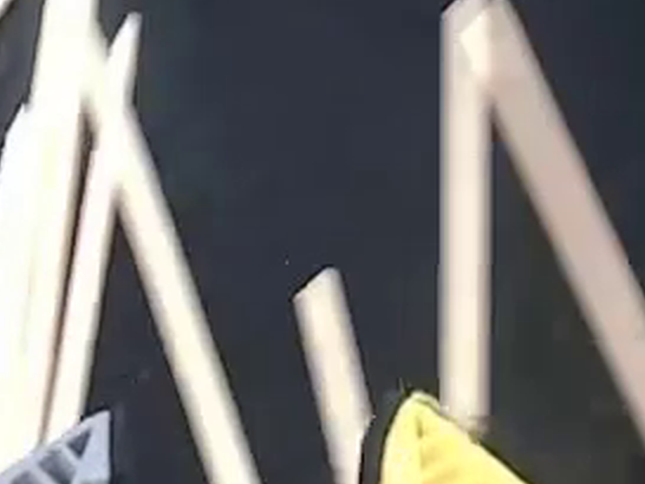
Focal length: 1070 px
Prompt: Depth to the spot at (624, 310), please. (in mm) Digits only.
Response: 259

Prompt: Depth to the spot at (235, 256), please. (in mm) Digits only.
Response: 246

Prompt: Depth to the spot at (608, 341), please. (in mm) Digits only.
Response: 257

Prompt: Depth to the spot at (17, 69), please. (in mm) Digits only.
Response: 247

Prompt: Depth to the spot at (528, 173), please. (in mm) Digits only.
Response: 264

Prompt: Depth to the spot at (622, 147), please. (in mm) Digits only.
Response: 271

